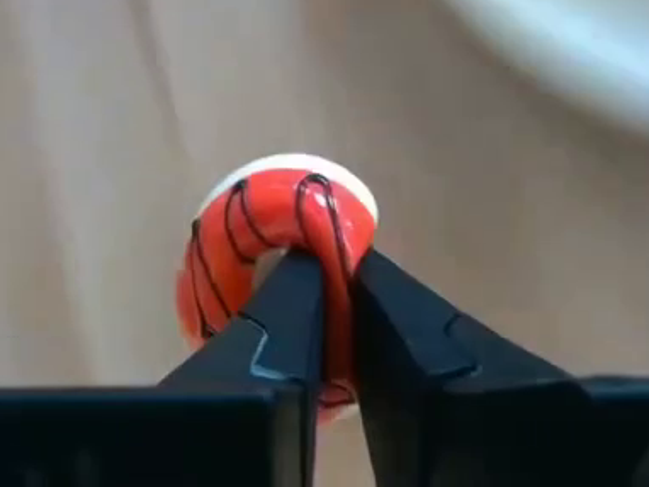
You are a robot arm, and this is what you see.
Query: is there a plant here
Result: No
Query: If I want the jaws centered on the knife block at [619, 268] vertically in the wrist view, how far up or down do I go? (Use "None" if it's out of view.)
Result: None
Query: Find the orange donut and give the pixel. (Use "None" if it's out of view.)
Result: [276, 241]
